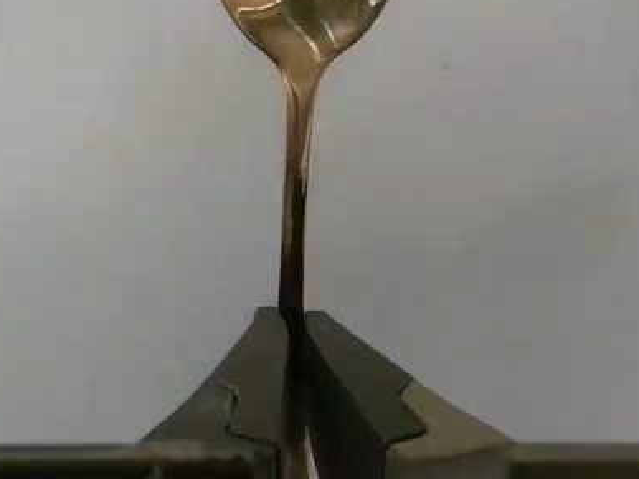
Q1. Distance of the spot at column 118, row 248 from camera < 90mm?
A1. no

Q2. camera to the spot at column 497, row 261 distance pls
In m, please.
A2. 0.148m

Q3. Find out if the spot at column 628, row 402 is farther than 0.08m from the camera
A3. yes

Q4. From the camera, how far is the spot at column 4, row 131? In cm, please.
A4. 15.1cm

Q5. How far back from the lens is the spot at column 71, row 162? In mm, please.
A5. 151mm

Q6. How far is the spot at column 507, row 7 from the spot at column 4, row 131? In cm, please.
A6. 14.9cm

